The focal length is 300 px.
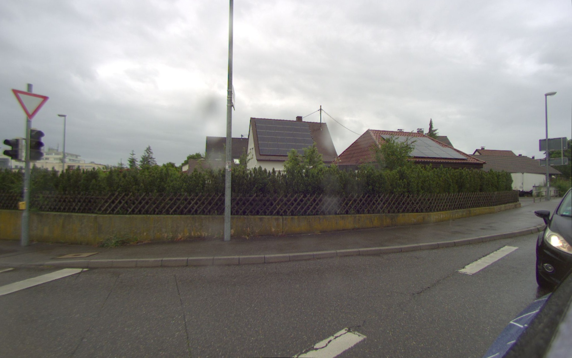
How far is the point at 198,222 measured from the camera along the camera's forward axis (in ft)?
25.8

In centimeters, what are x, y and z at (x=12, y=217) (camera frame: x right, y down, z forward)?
(-816, 123, 894)

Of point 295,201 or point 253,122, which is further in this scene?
point 253,122

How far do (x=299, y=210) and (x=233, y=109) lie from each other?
315 centimetres

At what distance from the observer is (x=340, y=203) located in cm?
848

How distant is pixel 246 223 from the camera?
25.8 feet

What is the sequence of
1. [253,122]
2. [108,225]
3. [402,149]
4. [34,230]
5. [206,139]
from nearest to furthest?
[108,225] → [34,230] → [402,149] → [253,122] → [206,139]

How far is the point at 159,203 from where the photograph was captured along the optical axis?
312 inches

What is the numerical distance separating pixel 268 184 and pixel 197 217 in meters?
2.08

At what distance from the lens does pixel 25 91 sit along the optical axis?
8.01 metres

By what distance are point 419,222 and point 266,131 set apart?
81.8 ft

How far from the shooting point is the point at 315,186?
28.0ft

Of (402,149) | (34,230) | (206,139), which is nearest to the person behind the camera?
(34,230)

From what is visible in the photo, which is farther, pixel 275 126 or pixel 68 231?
pixel 275 126

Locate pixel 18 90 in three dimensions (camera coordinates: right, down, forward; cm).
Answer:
(-703, -218, 790)

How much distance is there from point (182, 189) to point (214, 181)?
0.91 metres

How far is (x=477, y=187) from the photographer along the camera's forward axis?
39.8 feet

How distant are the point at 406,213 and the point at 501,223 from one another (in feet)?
9.64

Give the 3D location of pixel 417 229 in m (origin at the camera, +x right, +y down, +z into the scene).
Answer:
(3.85, 1.47, 8.39)

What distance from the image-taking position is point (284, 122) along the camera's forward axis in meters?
34.3

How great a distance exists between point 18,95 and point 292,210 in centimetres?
790

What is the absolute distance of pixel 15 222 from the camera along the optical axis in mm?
8906

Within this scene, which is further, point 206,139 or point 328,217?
point 206,139
